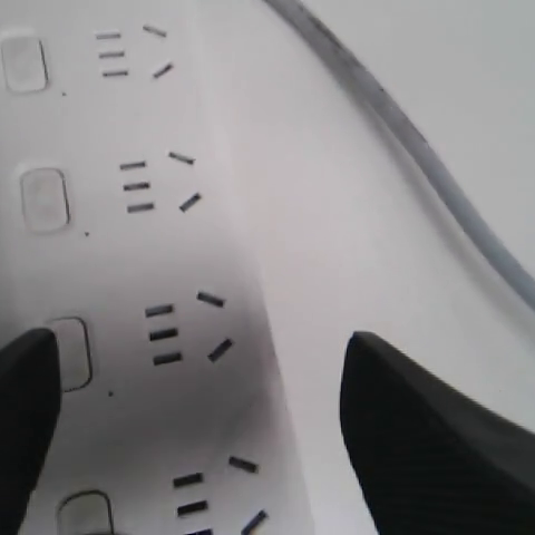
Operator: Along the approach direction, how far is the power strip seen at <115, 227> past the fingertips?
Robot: 4.6 cm from the fingertips.
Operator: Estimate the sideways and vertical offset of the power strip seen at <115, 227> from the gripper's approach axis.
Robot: The sideways and vertical offset from the gripper's axis to the power strip seen at <115, 227> is 2.4 cm to the left and 2.3 cm up.
